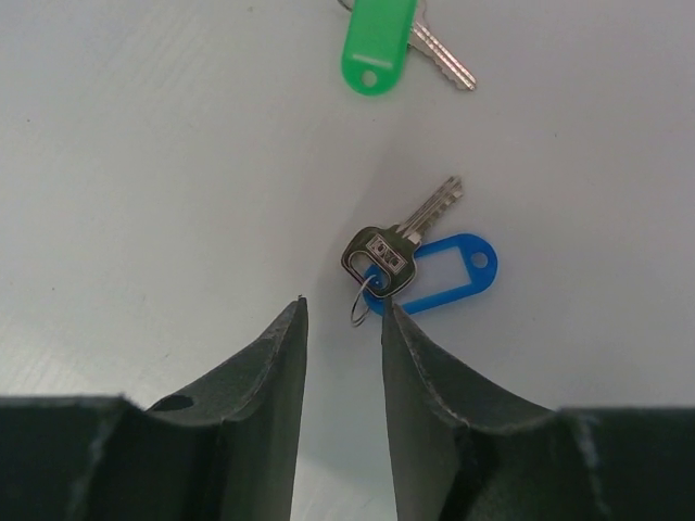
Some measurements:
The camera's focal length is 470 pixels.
### Could you tell me how far apart point <169, 244> and point <193, 333> really are, in cm?
That's roughly 3.2 centimetres.

### From where the camera stands, is point <379, 386> or point <263, 454> closer?
The closer one is point <263, 454>.

### Please compute the straight-line distance between point <263, 454> and point <619, 385>. In cm, please.
Roughly 15.2 centimetres in a straight line.

### How far is it from point <637, 350> over to point <379, 386>, in cm?
I get 9.7 centimetres.

